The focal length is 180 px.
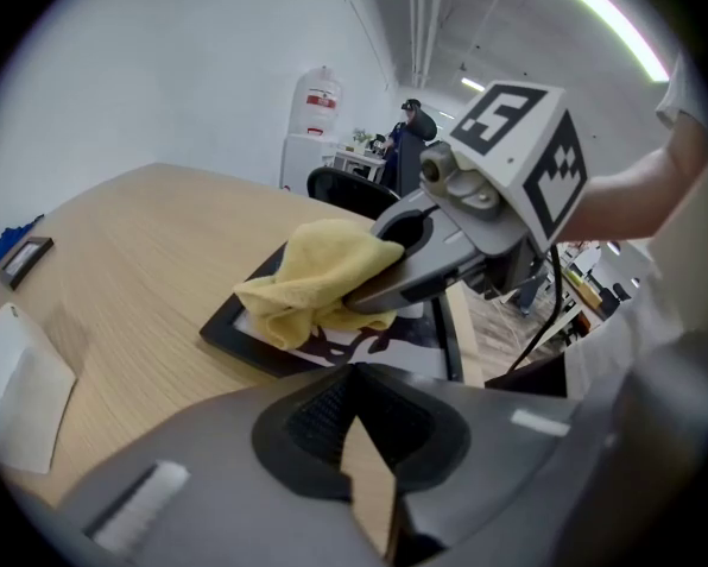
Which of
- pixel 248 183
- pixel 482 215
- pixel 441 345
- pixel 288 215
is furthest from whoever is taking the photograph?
pixel 248 183

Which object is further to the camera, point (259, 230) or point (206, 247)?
point (259, 230)

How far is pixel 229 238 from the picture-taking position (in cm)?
19.3

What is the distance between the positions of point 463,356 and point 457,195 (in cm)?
15.6

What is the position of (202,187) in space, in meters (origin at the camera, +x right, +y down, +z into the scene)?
(-0.316, -0.202, 0.276)

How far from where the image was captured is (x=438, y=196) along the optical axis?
0.404 feet

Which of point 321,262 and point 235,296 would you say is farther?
point 235,296

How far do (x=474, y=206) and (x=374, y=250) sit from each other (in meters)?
0.065

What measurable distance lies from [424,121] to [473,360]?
4.086 feet

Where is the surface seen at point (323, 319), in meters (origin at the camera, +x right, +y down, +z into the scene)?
(-0.024, 0.029, 0.142)

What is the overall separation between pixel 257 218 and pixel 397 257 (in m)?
0.228

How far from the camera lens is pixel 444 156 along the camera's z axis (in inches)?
3.79

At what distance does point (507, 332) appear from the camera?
1.471 m

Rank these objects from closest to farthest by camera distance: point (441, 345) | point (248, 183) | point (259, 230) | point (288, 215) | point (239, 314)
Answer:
1. point (239, 314)
2. point (441, 345)
3. point (259, 230)
4. point (288, 215)
5. point (248, 183)

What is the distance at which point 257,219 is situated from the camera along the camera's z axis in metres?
0.238

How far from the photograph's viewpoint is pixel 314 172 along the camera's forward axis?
556 millimetres

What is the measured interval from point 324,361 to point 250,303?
0.212ft

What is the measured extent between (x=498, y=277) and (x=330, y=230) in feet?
0.406

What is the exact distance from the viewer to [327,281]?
0.102m

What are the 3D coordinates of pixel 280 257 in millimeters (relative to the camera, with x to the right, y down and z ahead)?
(-78, -28, 182)

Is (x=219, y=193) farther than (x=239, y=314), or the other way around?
(x=219, y=193)

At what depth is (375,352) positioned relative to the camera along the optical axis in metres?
0.137

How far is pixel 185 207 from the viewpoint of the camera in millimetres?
214
